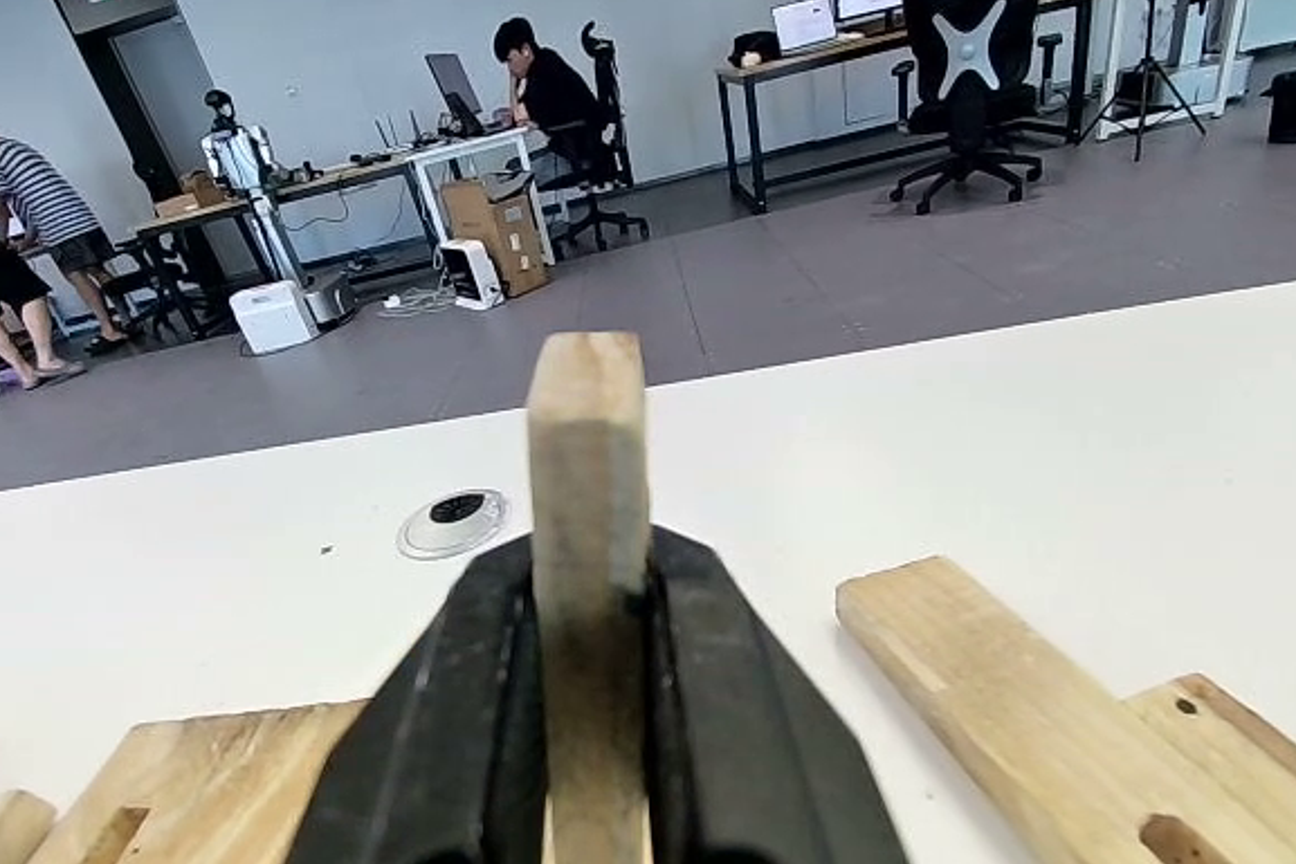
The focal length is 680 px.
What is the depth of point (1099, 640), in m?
0.20
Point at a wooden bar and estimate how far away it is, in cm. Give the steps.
Pixel: (589, 483)
Opposite edges: (539, 645), (640, 641)
Apparent size = √((640 − 539)² + (645 − 641)²) = 101 px
Physical size ≈ 1.1 cm
Depth = focal length × physical size / apparent size = 680 × 1.1 / 101 = 7.4 cm
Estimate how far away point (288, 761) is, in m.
0.19
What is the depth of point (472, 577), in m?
0.08
